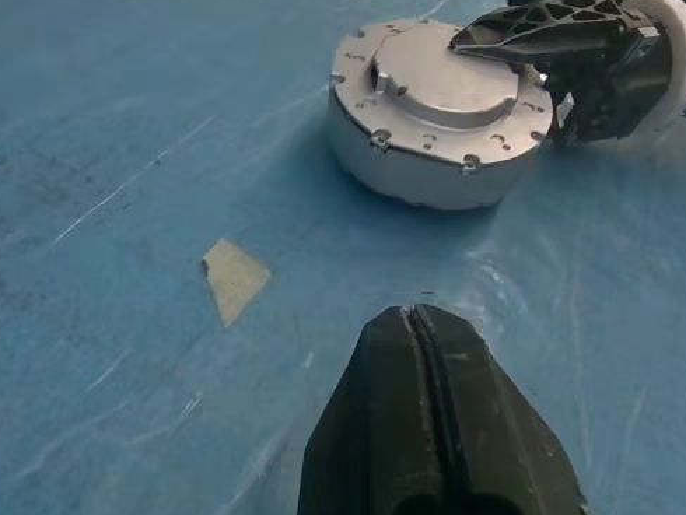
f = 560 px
(1) How far is the surface at (457, 448) from where the picture was taken in inches?
Solution: 2.4 in
(2) How far would I have to move to get from the small tan scrap at (234, 279) to the lid at (447, 74) in a straight line in inches?
Solution: 4.4 in
(3) What's the z-distance of the lid at (447, 74) from the camera in inches?
Solution: 8.3 in
(4) For the log: distance between the surface at (503, 403) and the surface at (240, 410) in inches?
Solution: 4.5 in
(5) Say whether the small tan scrap at (234, 279) is located less than 10 in from the camera that shot this. (yes/no)
Solution: yes
(6) Give the 3D distance separating the surface at (465, 192) and the surface at (3, 161). (Unit: inches)
Solution: 6.9 in
(7) Between the surface at (588, 212) and the surface at (457, 448), how far is it in inches?
Solution: 8.9 in
